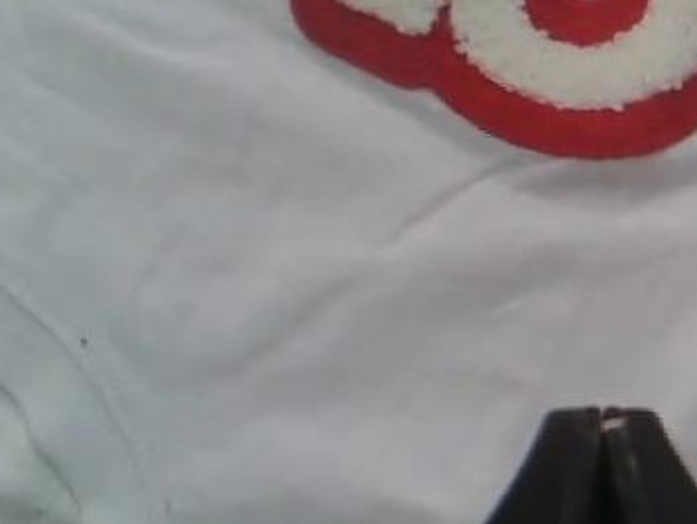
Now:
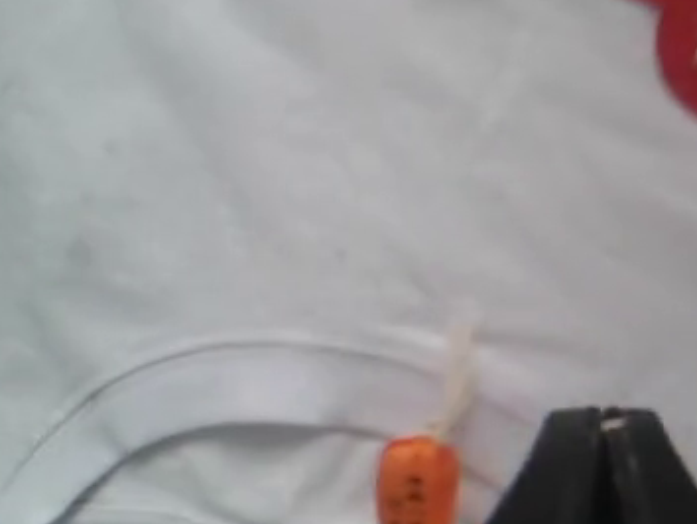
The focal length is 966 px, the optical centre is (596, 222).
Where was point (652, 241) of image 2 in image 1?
[77, 61]
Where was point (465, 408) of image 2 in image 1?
out of view
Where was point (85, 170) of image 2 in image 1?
out of view
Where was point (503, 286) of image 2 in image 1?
out of view
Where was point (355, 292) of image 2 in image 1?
out of view
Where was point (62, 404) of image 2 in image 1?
out of view
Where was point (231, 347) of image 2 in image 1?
out of view
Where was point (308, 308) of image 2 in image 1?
out of view
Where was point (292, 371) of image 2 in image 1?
out of view
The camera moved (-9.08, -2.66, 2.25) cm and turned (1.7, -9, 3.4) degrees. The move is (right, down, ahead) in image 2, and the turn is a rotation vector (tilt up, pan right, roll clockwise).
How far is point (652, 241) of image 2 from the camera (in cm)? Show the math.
In image 1: (77, 61)
Lens distortion: small
With the camera's turn undone = (77, 61) rotated by (-1.7, 9, -3.4) degrees = (253, 125)
Parallax in x = 253 − 652 = -399 px
Pixels from centre = 253 − 596 = -343 px
Depth = (focal length × move right − pixels from centre × move ahead) / parallax = (966 × (-9.08) − (-343) × 2.25) / (-399) = (-8771.28 − (-771.75)) / (-399) = -7999.53 / (-399) = 20.0 cm
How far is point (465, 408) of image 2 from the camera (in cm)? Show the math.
In image 1: out of view, so can't triangulate
Depth ≈ 21.5 cm
